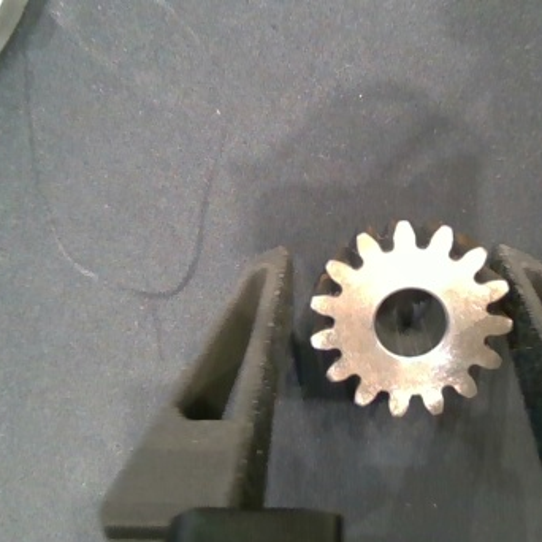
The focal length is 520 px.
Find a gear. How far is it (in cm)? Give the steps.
Position in the image: (411, 286)
Edges: (332, 319), (509, 319)
Apparent size = 509 - 332 = 177 px
Real size ≈ 3.7 cm
Depth = focal length × real size / apparent size = 520 × 3.7 / 177 = 10.9 cm
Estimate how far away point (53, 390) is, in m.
0.143
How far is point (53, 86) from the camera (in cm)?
12.5
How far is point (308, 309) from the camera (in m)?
0.134
